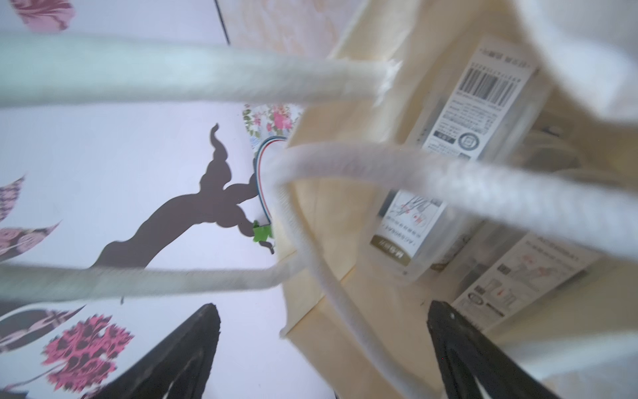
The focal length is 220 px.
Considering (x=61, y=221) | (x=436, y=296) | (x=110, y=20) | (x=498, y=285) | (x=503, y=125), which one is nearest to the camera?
(x=503, y=125)

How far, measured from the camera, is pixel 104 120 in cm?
30.4

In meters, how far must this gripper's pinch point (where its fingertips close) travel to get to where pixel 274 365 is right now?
0.486

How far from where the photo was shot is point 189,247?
1.216ft

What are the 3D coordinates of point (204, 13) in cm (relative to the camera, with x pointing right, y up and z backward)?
(-19.8, 28.3, -37.6)

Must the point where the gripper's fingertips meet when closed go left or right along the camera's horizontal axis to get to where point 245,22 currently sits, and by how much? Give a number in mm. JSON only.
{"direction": "left", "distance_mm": 104}

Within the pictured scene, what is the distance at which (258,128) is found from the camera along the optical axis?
0.359 metres

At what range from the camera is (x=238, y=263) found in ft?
1.381

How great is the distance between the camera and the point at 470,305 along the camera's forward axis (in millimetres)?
145

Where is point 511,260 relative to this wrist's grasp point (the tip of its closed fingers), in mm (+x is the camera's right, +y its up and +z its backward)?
(105, 15, -28)

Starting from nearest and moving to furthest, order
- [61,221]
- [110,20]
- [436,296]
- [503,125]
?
[503,125] → [436,296] → [61,221] → [110,20]

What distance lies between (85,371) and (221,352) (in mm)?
177

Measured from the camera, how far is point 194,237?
1.230 ft

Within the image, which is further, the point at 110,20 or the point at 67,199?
the point at 110,20

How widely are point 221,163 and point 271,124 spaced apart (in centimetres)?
13.3

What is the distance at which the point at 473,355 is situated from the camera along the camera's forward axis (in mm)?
69

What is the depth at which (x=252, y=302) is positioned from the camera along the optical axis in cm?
43.9

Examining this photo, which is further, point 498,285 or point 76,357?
point 76,357

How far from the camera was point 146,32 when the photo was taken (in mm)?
331

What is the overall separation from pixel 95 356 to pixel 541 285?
48.3 cm

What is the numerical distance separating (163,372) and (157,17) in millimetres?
453

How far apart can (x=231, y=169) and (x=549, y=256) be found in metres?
0.415

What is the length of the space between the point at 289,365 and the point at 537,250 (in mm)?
535

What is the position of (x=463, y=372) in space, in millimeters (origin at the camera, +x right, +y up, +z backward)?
(50, -60, -79)

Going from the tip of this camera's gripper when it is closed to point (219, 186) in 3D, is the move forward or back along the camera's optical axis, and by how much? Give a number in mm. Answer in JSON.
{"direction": "forward", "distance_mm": 303}

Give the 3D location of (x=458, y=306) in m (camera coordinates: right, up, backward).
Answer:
(0.093, -0.073, -0.152)

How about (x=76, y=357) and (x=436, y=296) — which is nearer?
(x=436, y=296)
